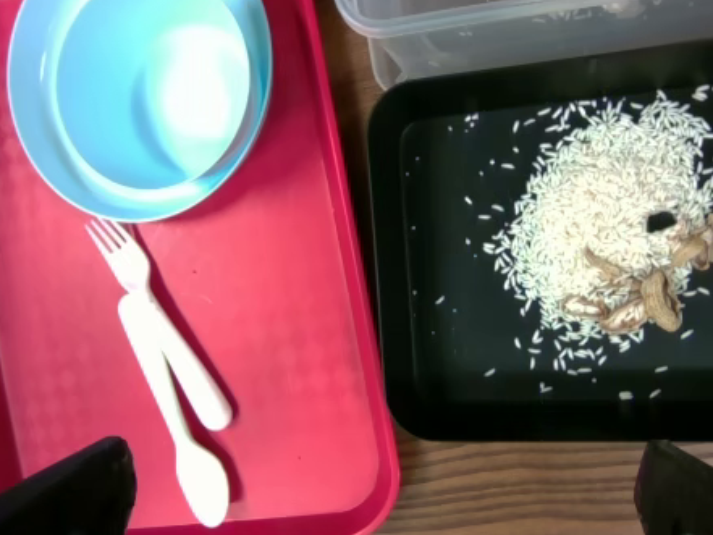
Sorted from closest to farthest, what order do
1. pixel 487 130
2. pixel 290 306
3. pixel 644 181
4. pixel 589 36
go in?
pixel 589 36 < pixel 644 181 < pixel 487 130 < pixel 290 306

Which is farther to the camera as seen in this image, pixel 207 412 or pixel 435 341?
pixel 207 412

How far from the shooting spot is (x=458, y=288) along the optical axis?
299 mm

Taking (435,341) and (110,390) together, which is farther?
(110,390)

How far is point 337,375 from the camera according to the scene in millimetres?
322

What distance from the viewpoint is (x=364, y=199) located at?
1.022ft

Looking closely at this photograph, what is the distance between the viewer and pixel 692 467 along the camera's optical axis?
0.077 metres

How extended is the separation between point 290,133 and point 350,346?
0.442 feet

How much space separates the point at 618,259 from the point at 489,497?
6.12 inches

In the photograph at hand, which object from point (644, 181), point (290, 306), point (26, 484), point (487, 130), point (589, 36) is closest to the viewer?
point (26, 484)

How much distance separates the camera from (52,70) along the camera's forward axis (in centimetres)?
36.0

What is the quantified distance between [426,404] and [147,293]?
191 millimetres

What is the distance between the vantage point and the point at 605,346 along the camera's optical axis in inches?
10.95

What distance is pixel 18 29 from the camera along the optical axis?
1.139ft

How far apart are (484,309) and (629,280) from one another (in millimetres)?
78

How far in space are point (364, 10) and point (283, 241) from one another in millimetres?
152

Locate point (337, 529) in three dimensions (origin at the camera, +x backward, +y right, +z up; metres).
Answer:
(-0.318, -0.011, -0.159)

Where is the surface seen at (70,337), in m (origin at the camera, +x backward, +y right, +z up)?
(-0.373, -0.198, -0.048)

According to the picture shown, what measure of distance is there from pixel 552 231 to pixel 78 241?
0.309m

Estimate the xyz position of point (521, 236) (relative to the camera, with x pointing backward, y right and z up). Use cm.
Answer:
(-28.8, 9.2, 1.7)

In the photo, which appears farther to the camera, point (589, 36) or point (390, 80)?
point (390, 80)

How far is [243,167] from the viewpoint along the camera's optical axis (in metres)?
0.332

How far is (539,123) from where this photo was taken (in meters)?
0.283
